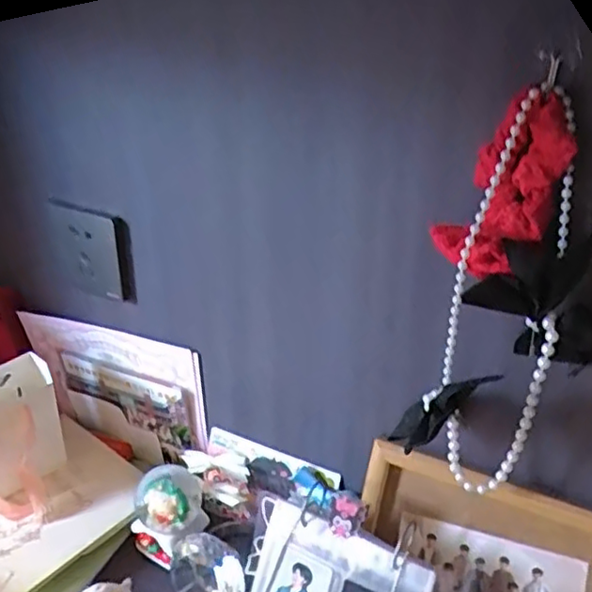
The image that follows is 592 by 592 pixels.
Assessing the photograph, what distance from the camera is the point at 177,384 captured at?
25.76 inches

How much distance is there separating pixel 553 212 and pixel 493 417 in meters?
0.187

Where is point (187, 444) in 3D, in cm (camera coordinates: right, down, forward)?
(-11.8, 16.1, 68.6)

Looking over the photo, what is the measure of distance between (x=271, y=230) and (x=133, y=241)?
0.145 m

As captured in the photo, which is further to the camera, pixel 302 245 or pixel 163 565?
pixel 163 565

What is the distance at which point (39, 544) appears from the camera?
60.0cm

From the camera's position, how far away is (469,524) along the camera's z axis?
0.526 metres

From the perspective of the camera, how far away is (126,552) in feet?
2.070

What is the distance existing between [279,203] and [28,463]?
0.356 metres

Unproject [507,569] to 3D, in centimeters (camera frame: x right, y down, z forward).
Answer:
(17.3, 22.4, 51.7)

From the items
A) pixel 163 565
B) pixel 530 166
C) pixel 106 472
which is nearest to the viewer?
pixel 530 166

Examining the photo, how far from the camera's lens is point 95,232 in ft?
1.969

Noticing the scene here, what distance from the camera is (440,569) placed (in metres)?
0.538

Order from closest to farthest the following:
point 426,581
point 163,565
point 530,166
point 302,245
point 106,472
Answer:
point 530,166 → point 426,581 → point 302,245 → point 163,565 → point 106,472

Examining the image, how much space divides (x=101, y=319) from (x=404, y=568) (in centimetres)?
38.4

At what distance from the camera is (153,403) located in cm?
67.8

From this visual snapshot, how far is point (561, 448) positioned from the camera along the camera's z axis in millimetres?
480

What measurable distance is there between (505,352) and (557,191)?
5.03 inches

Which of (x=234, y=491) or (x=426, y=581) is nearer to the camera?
(x=426, y=581)

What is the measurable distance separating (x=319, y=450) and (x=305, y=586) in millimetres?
133

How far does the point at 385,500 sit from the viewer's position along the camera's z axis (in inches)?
21.73

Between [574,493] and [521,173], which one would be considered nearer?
[521,173]

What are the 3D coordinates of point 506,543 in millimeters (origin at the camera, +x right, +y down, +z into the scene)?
(173, 203, 517)
